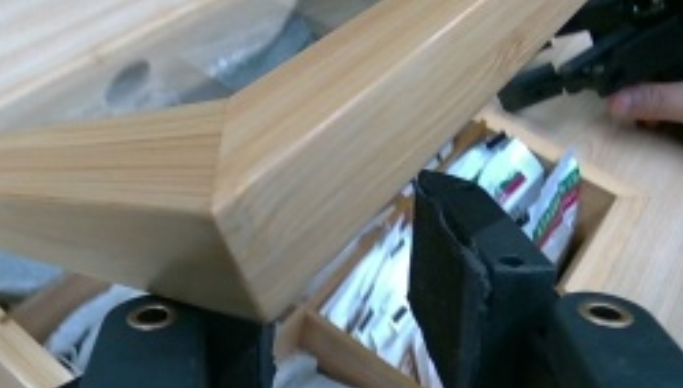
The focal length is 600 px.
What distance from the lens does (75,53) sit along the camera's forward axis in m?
0.400

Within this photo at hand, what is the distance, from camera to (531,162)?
276mm

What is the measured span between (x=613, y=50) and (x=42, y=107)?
0.323 meters

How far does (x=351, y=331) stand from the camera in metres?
0.199

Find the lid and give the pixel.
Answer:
(271, 170)

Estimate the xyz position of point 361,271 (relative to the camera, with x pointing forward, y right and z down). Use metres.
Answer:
(0.213, 0.007, 0.028)

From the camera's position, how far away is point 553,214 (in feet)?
0.819

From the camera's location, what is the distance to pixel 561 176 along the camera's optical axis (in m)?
0.260

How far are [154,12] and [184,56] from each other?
7.23 inches

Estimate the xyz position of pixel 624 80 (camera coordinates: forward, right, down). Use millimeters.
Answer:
(380, 172, -69)

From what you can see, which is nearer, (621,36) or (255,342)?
(255,342)

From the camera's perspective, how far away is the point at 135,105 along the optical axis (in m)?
0.267

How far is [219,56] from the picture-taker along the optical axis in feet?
0.971

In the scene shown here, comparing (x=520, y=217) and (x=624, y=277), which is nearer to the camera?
(x=520, y=217)

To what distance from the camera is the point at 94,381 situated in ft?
0.206

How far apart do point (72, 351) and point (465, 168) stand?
0.587ft

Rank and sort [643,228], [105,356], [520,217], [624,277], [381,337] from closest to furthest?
[105,356]
[381,337]
[520,217]
[624,277]
[643,228]

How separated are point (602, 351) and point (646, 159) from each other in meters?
0.388
